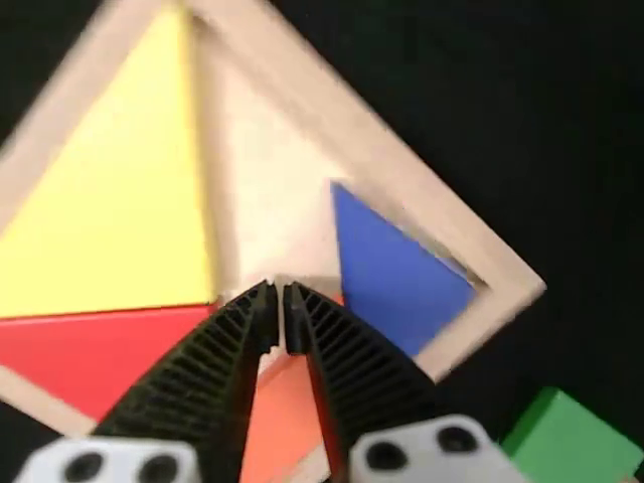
1. Depth of the green block at (564, 434) from the viewer? Answer in a sentence.
The green block at (564, 434) is at a depth of 132 millimetres.
2. From the yellow triangle at (112, 201), how far is the wooden tray at (332, 132)? Answer in a sentence.
A straight line from the yellow triangle at (112, 201) to the wooden tray at (332, 132) would be 55 millimetres long.
3. How much distance separates the camera from the wooden tray at (332, 132)? Answer in a sentence.
The distance from the camera to the wooden tray at (332, 132) comes out to 110 millimetres.
4. Please tell me the depth of the yellow triangle at (112, 201) as seen from the camera. Answer in a sentence.
In this image, the depth of the yellow triangle at (112, 201) is roughly 109 millimetres.
5. How far off is the surface at (495, 118) from whoever took this picture? Answer in a sentence.
The surface at (495, 118) has a depth from the camera of 113 millimetres.
6. Can you tell if the surface at (118, 420) is closer to the camera than the surface at (213, 189)?
Yes
7. Camera-to-surface at (91, 143) range? Answer in a sentence.
In this image, the depth of the surface at (91, 143) is roughly 104 millimetres.
8. Distance of the green block at (564, 434) relative to the surface at (495, 118)? Answer in a sentence.
The Euclidean distance from the surface at (495, 118) to the green block at (564, 434) measures 93 millimetres.
